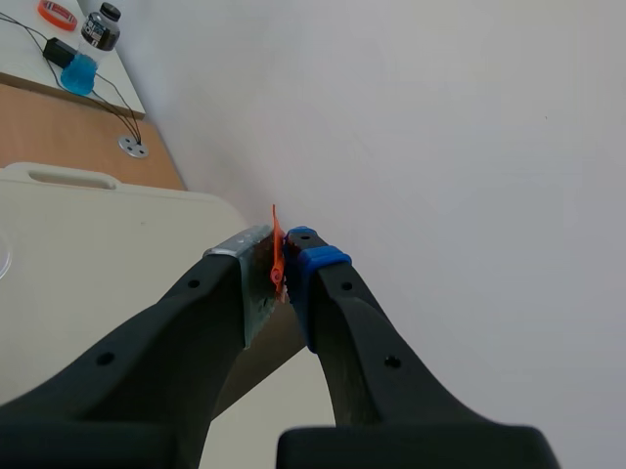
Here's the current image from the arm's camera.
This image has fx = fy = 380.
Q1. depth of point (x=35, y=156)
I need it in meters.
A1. 0.726

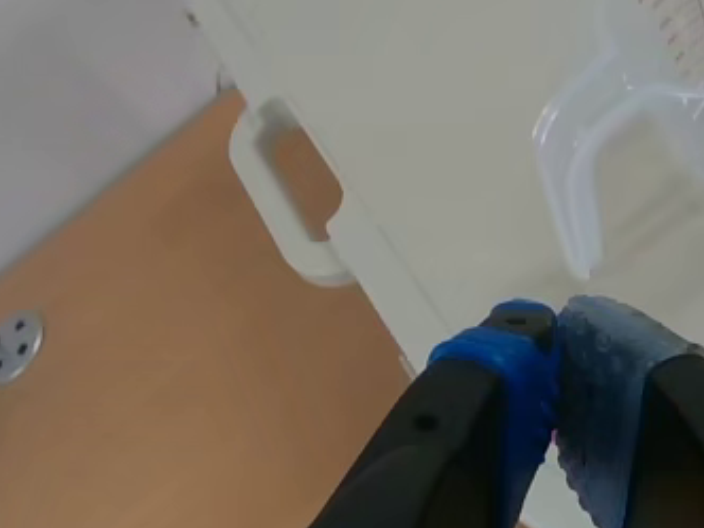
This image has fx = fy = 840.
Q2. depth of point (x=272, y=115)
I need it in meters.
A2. 0.481

